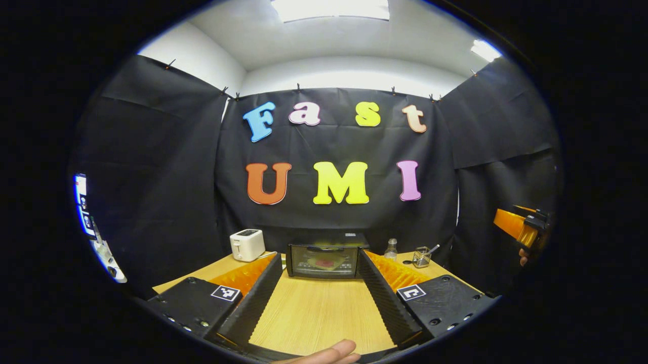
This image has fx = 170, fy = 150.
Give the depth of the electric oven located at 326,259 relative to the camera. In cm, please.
approx. 56.8 centimetres

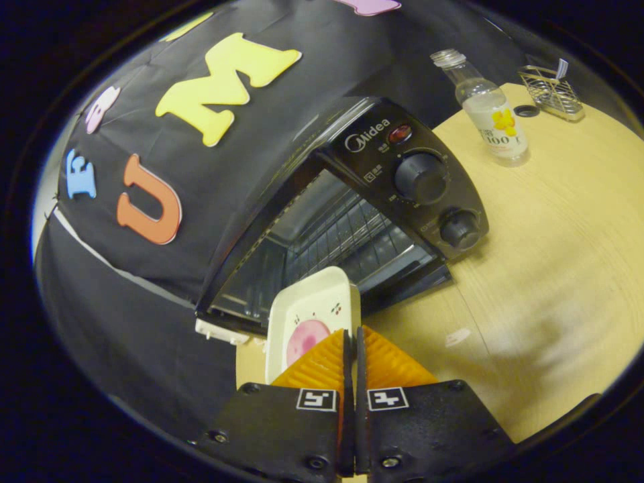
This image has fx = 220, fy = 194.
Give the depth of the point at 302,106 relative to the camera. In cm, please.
approx. 40.1 centimetres

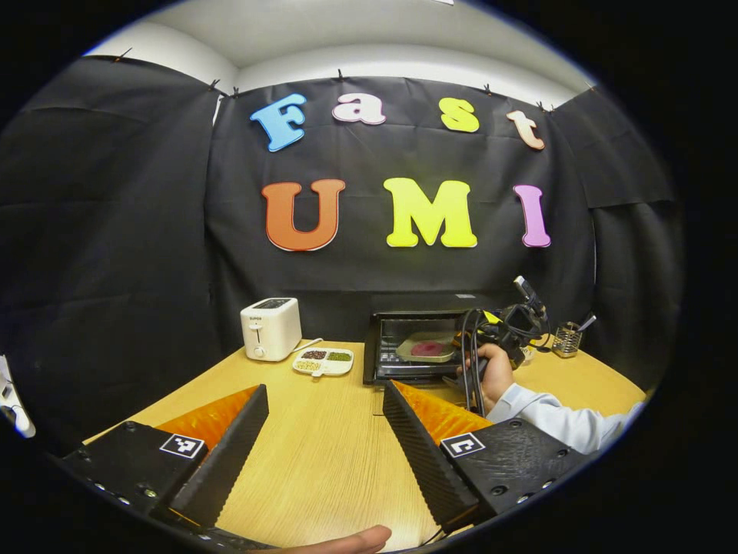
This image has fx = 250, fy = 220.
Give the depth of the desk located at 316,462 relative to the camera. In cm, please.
approx. 24.7 centimetres

